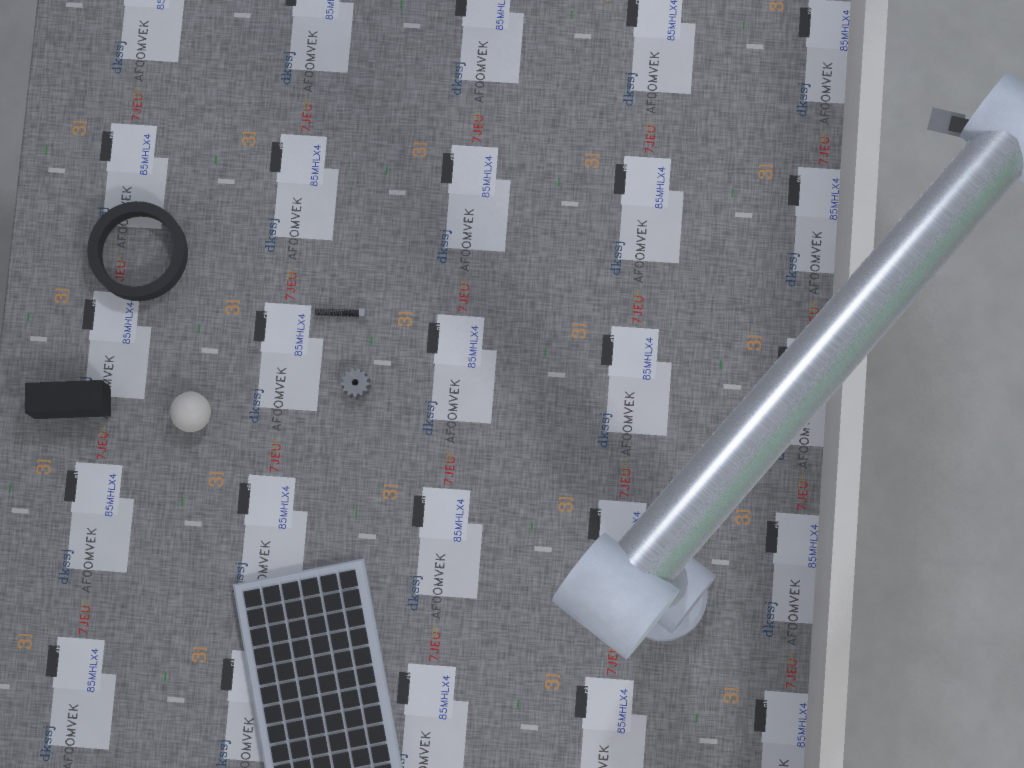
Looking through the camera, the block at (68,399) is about 2.65 metres away.
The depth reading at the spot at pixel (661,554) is 2.04 metres.
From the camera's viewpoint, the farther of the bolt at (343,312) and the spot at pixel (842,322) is the bolt at (343,312).
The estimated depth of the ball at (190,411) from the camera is 2.65 metres.
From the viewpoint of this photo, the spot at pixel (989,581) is 3.24 metres away.
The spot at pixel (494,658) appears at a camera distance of 2.63 metres.
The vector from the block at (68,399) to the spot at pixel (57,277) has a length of 0.14 metres.
